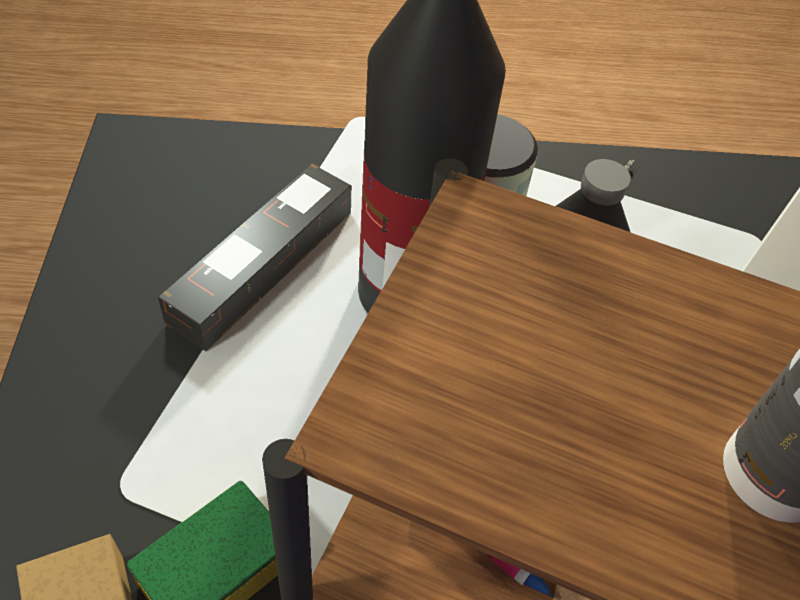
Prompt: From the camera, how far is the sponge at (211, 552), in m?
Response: 0.537

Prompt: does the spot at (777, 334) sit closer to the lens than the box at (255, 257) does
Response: yes

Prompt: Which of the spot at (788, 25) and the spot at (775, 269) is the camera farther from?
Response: spot at (788, 25)

